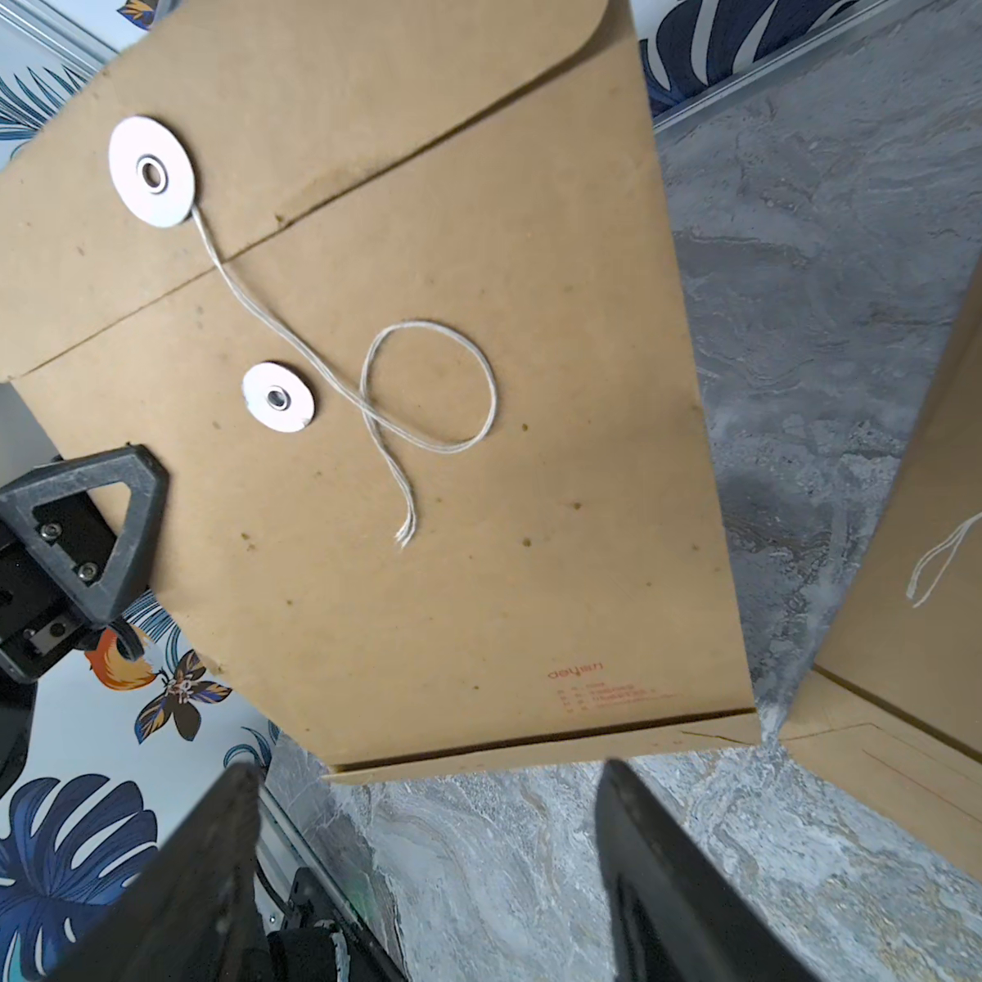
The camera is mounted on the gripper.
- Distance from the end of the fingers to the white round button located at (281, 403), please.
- About 13.1 centimetres straight-line.
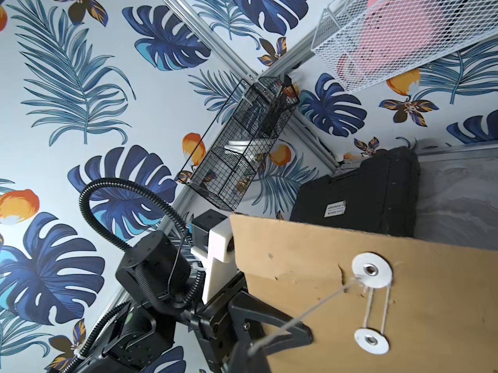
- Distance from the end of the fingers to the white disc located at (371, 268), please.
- About 11.0 centimetres straight-line.
